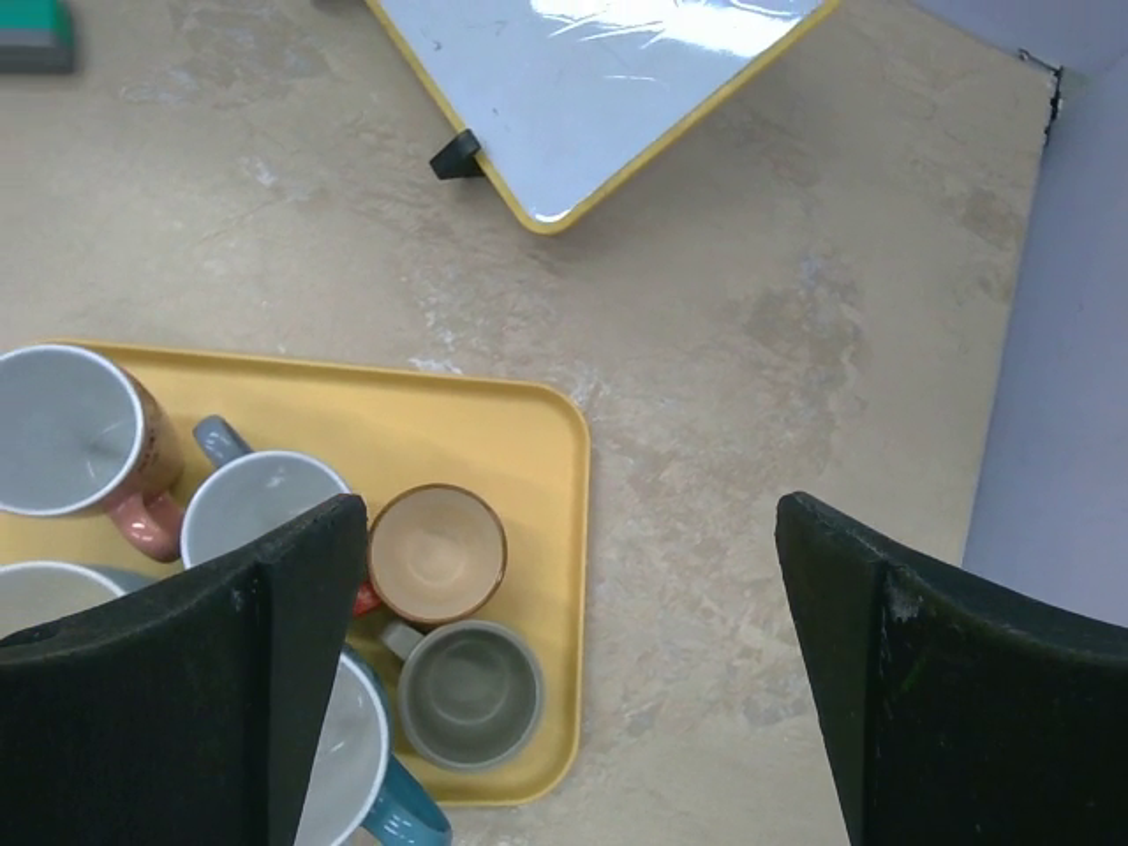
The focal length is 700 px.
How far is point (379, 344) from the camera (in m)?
0.392
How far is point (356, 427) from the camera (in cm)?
37.8
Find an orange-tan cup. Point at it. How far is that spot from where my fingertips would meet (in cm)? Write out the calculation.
Where the fingertips would meet: pixel (570, 505), depth ≈ 15.0 cm
Orange-tan cup: pixel (436, 538), depth ≈ 35.6 cm
Ahead = object depth − fingertip depth = 35.6 − 15.0 = 20.6 cm
Right of the fingertips ≈ -7.0 cm
Down from the fingertips ≈ 3.9 cm
Straight-line distance = √(ahead² + right² + down²) = √(20.6² + (-7.0)² + 3.9²) = 22.1 cm
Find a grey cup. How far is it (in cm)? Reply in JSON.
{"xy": [471, 682], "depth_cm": 35.8}
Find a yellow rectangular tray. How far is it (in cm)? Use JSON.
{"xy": [393, 430], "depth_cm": 38.2}
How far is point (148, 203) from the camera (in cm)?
38.1
